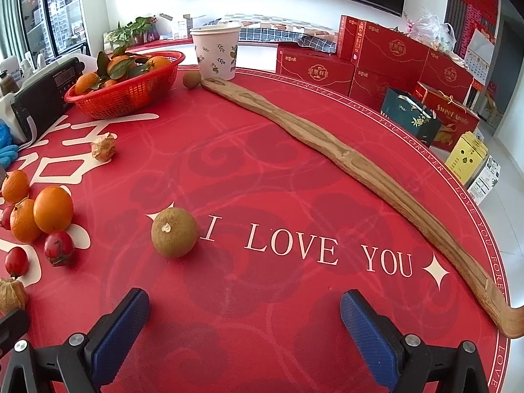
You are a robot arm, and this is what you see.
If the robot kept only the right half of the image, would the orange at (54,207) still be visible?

no

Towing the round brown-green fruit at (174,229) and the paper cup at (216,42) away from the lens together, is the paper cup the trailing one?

no

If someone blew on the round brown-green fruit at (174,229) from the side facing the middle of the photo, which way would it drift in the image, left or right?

left

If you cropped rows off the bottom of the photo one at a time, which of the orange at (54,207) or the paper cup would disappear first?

the orange

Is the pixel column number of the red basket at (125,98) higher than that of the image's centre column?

no

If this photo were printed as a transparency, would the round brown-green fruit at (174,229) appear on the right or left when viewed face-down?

right

